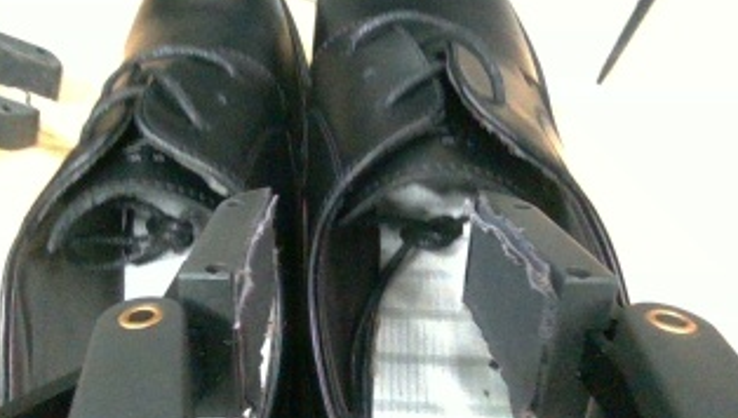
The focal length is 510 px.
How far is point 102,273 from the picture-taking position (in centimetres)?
16.8

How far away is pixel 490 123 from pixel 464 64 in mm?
33

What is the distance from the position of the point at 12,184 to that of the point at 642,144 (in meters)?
0.30

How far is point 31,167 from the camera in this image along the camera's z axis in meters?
0.24

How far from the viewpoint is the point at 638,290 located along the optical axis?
217 millimetres

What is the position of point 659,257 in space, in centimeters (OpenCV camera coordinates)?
(12.0, 2.0, 22.3)

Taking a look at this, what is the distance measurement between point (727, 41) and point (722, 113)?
0.04 m

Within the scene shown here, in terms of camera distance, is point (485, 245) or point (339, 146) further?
point (339, 146)

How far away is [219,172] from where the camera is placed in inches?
4.94

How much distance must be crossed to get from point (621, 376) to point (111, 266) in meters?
0.16

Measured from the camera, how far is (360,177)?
12.9 cm

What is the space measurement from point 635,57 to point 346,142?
0.19m

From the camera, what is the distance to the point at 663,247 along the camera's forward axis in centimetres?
22.4

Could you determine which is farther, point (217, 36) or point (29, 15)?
point (29, 15)

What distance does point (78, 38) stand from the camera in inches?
10.98

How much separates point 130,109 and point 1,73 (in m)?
0.13

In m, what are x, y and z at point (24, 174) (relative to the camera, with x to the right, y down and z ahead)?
(-0.175, -0.017, 0.243)

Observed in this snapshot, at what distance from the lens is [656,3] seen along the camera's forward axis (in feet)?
0.91

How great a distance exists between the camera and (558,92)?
10.08 inches

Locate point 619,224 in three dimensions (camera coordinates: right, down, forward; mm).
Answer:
(106, 7, 229)

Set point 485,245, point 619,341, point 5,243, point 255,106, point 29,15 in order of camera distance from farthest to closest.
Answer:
point 29,15 → point 5,243 → point 255,106 → point 485,245 → point 619,341

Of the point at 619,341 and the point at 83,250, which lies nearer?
the point at 619,341

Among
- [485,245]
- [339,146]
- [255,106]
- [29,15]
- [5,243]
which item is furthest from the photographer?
[29,15]
